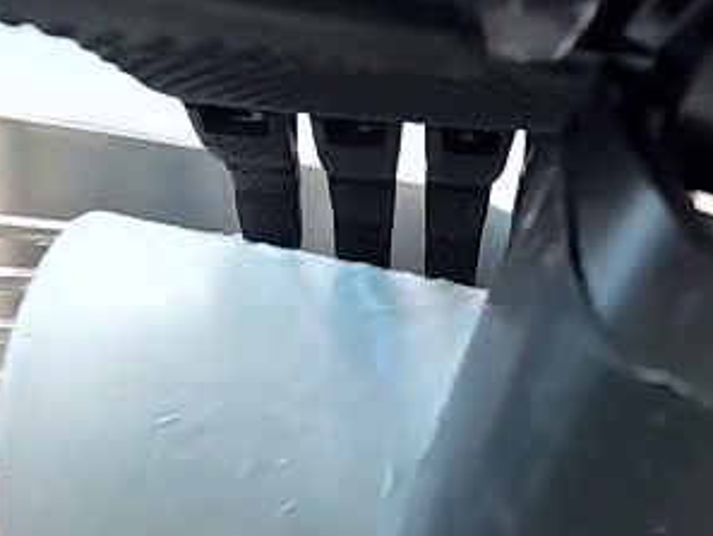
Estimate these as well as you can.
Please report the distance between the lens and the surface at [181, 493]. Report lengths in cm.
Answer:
11.1 centimetres
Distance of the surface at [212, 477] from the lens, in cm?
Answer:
11.0 centimetres
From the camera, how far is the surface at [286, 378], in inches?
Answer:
4.3 inches
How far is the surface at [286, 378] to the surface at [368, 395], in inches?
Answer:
0.5 inches
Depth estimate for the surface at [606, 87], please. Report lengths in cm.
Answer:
5.8 centimetres
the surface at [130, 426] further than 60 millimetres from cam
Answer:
Yes
